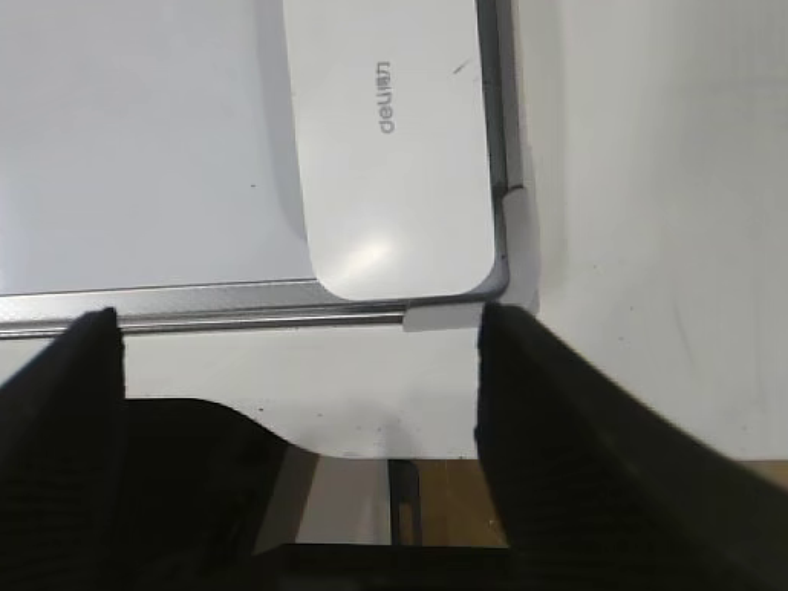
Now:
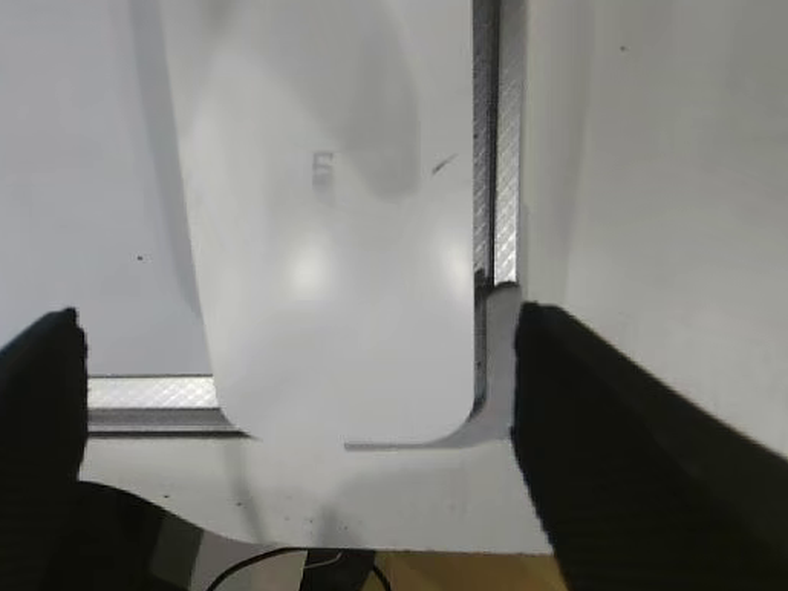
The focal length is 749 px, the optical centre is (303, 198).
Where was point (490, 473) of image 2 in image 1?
hidden
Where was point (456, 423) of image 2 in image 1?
[485, 272]
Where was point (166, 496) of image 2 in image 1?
[260, 409]
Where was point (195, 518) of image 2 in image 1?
[285, 433]
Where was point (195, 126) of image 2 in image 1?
[300, 54]
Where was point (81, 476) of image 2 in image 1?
[193, 390]
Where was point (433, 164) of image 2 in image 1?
[454, 68]
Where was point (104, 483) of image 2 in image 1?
[211, 395]
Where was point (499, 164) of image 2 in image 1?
[507, 103]
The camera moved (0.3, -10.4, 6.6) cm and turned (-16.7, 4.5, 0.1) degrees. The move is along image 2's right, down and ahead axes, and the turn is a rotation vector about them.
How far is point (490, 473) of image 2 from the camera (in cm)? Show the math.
In image 1: hidden, so can't triangulate
Depth ≈ 23.3 cm
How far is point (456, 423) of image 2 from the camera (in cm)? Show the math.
In image 1: (485, 272)
Lens distortion: small
Corrected for the turn = (485, 272) rotated by (16.7, -4.5, -0.1) degrees = (425, 52)
Shift in y = 52 - 423 = -371 px
Pixels from centre = 52 - 198 = -146 px
Depth = (focal length * move down - pixels from centre * move ahead) / shift = (749 * (-10.4) - (-146) * 6.6) / (-371) = (-7789.6 - (-963.6)) / (-371) = -6826 / (-371) = 18.4 cm
